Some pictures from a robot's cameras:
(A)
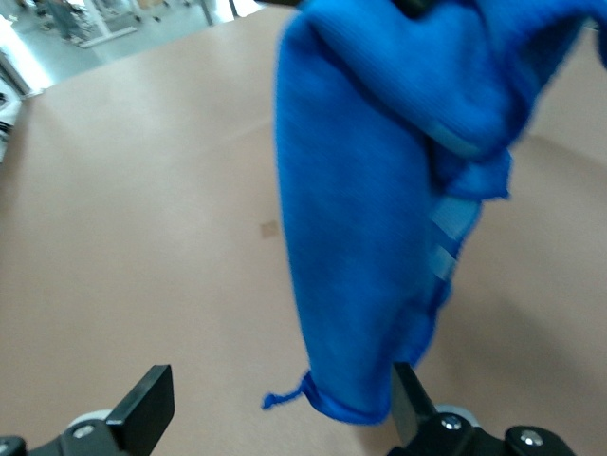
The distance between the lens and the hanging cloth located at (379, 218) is 0.158 meters.
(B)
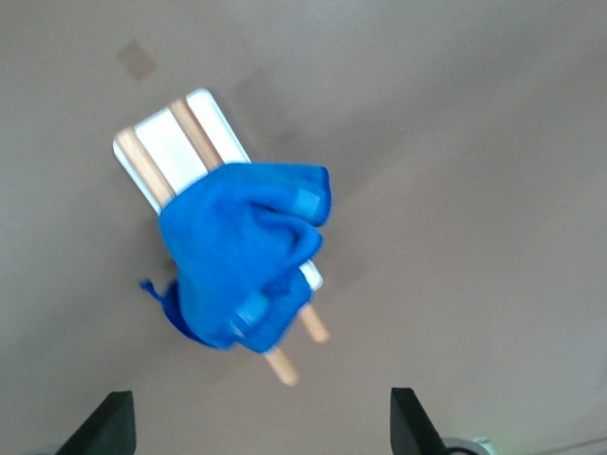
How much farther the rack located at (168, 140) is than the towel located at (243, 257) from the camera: 0.116 meters.
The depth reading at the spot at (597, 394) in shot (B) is 0.651 meters.
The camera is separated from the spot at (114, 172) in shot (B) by 0.414 meters.
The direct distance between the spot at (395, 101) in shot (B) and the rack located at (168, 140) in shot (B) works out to 0.239 meters.
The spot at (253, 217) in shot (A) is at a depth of 0.547 meters.
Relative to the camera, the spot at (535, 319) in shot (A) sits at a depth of 0.354 meters.
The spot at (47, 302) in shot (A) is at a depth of 0.519 meters.
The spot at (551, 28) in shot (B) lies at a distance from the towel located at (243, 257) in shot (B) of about 0.443 meters.
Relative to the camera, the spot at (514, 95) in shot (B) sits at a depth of 0.498 meters.
